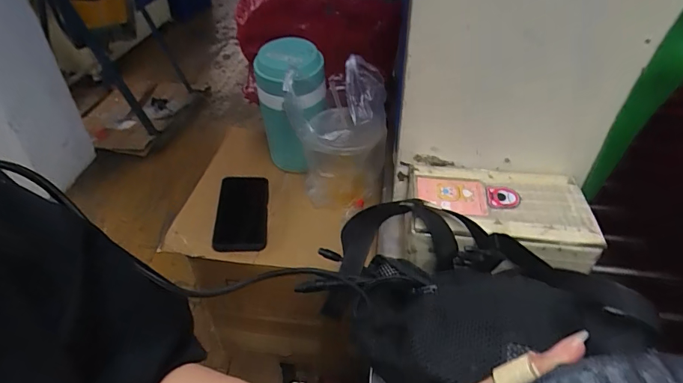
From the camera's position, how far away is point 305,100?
680 mm

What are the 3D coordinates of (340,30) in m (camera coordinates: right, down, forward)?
(-0.002, -0.271, 0.726)

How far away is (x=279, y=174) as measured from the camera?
2.567 feet

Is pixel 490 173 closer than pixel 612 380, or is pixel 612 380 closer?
pixel 612 380

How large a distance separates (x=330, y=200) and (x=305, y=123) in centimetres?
17.5

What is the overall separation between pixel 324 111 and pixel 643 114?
424mm

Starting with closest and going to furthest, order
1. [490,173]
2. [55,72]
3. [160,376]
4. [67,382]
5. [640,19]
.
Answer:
[67,382] → [160,376] → [640,19] → [490,173] → [55,72]

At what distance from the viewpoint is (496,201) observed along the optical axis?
0.48 meters

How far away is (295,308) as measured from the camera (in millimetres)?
712

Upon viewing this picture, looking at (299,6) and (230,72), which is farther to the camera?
(230,72)

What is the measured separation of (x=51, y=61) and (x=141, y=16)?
1.545 feet

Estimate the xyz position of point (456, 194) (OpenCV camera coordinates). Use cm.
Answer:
(12.9, 0.4, 48.4)

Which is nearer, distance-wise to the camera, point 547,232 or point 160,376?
point 160,376

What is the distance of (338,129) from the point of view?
0.62 meters

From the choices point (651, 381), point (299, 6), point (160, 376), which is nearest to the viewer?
point (651, 381)

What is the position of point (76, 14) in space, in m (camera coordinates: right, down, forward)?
(-1.033, -0.689, 1.681)

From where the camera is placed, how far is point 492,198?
0.48 metres

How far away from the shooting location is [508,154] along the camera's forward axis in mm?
517

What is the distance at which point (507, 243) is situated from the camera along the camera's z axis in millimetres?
434

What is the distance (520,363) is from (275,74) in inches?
20.89

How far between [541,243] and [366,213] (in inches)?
7.22

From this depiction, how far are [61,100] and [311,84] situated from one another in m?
1.39

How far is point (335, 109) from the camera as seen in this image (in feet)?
2.25
